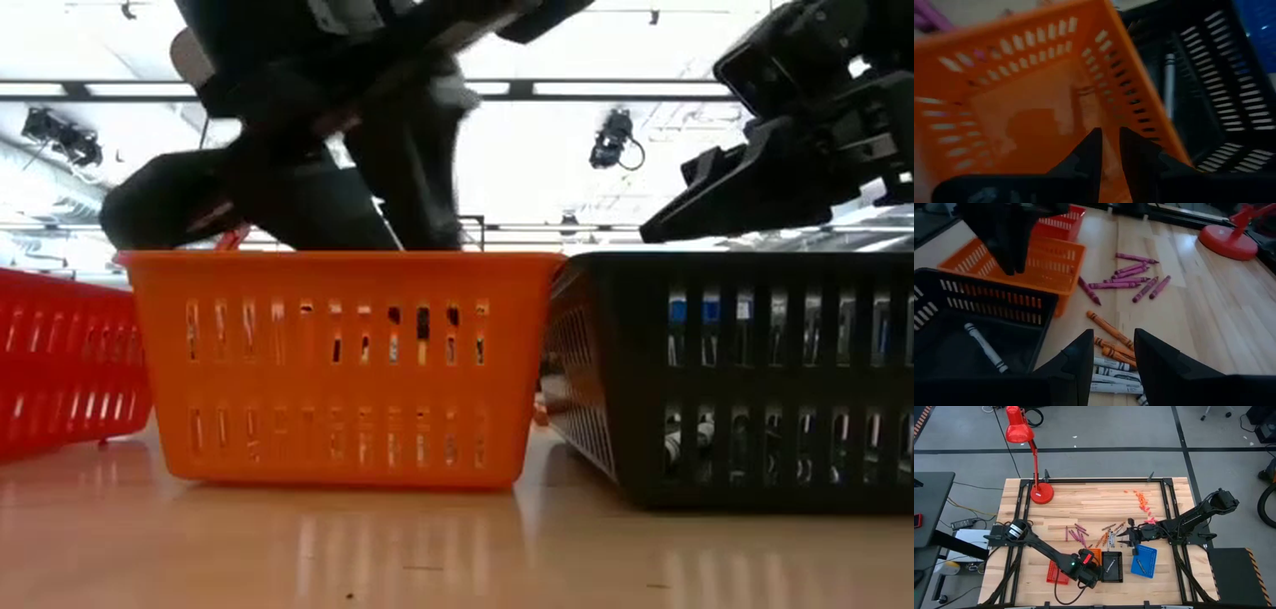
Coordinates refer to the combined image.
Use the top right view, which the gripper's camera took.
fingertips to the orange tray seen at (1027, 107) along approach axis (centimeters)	3
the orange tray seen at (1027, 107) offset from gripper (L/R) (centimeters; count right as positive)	-6
